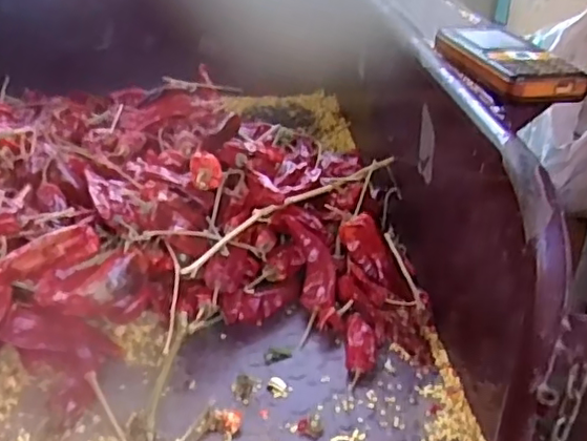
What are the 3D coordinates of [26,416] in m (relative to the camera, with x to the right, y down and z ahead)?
(-0.196, 0.144, 0.480)

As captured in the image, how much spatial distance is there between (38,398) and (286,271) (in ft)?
0.76

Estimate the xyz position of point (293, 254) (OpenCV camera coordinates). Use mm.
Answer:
(0, 32, 611)

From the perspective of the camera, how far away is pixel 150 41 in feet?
3.24

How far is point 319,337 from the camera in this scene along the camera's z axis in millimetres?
554

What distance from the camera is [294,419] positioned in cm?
47.8

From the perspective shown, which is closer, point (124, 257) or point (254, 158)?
point (124, 257)

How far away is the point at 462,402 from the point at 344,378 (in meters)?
0.09

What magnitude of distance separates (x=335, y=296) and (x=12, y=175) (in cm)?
32.1

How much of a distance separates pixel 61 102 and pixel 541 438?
2.748 feet

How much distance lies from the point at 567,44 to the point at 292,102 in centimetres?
44.3

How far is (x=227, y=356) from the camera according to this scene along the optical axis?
0.54 meters

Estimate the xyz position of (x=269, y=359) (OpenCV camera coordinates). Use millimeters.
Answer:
(-20, 115, 535)

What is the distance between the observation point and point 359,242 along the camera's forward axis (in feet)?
1.94

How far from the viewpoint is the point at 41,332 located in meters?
0.53

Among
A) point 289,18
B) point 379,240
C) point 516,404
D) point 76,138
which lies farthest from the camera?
point 289,18

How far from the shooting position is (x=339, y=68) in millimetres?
1034

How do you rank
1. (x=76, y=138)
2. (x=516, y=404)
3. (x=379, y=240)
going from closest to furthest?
(x=516, y=404), (x=379, y=240), (x=76, y=138)

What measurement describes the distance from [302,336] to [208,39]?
1.998 feet

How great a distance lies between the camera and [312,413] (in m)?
0.48

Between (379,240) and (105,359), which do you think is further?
(379,240)

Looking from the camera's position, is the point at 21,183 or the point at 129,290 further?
the point at 21,183

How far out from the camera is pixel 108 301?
54.1 centimetres
